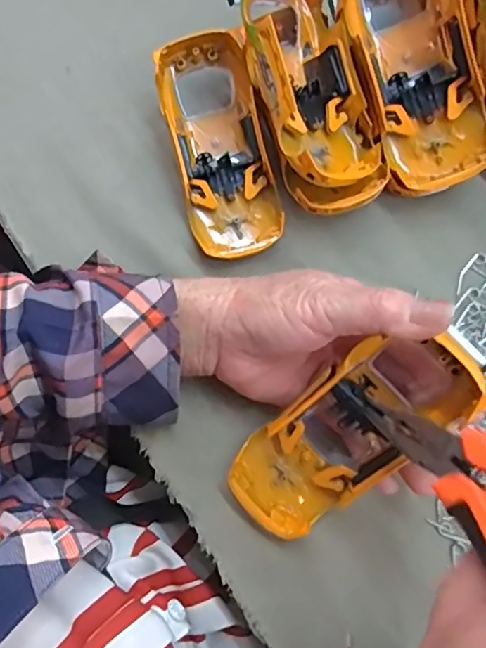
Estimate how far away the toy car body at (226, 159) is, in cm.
33.1
